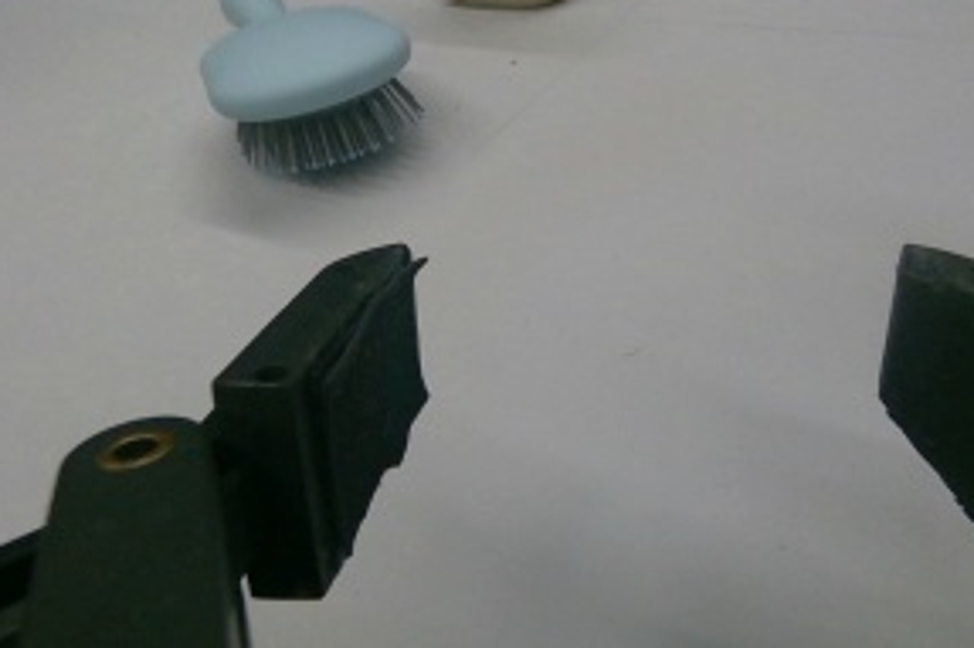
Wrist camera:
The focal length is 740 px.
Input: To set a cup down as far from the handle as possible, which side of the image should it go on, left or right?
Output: right
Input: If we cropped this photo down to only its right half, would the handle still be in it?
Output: no
